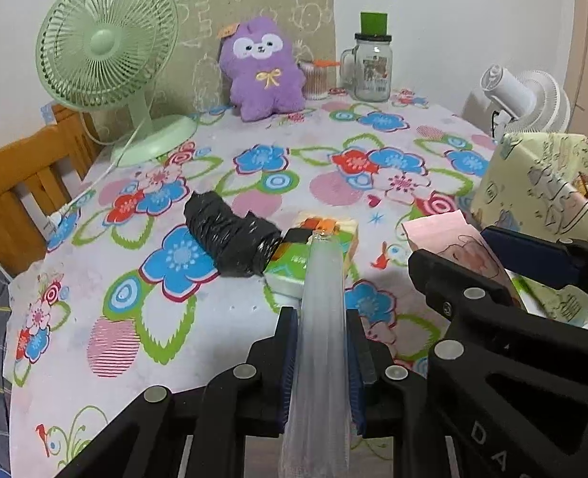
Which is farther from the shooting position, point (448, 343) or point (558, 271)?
point (558, 271)

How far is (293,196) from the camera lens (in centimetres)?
30.6

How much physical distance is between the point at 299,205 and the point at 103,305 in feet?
0.709

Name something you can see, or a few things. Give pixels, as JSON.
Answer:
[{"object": "clear plastic sleeve", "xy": [320, 336]}]

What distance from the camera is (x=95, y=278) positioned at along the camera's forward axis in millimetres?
247

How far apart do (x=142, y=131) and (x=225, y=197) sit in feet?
0.863

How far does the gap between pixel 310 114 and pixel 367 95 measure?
0.132m

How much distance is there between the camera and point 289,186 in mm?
320

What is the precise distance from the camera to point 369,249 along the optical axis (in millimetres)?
242

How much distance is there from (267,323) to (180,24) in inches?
22.61

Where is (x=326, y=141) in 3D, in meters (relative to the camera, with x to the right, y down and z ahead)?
(0.044, -0.138, 0.397)

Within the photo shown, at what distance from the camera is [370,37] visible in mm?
430

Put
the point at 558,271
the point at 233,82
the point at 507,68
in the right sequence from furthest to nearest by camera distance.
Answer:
the point at 507,68 → the point at 233,82 → the point at 558,271

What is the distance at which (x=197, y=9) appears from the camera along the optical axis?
42.2 centimetres

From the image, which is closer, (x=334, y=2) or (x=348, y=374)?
(x=348, y=374)

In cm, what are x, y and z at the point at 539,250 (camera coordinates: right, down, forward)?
(10.3, 0.5, 9.1)

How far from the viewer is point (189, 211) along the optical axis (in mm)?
258

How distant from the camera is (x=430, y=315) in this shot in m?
0.190
